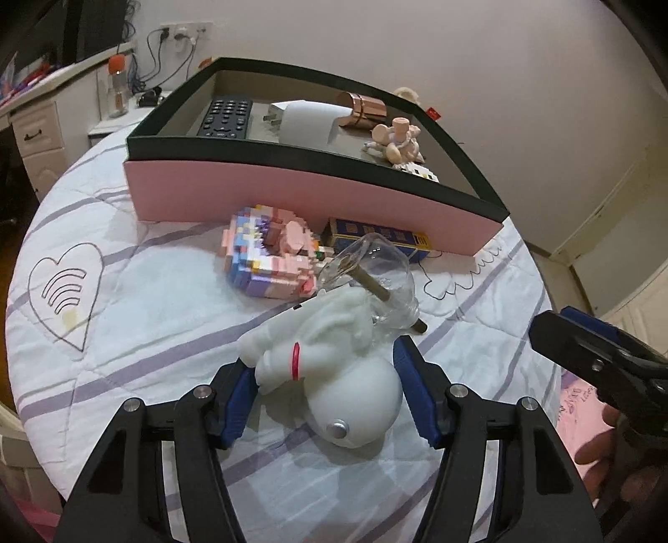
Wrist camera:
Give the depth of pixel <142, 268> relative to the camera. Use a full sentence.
Pixel <142, 268> has a depth from the camera of 11 cm.
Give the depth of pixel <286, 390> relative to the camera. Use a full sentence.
Pixel <286, 390> has a depth from the camera of 11 cm.
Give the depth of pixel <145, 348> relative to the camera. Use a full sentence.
Pixel <145, 348> has a depth from the camera of 9 cm.
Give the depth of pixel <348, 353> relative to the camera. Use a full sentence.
Pixel <348, 353> has a depth from the camera of 8 cm.
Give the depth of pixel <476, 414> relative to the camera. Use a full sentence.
Pixel <476, 414> has a depth from the camera of 6 cm.
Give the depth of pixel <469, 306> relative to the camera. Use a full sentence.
Pixel <469, 306> has a depth from the camera of 18 cm.
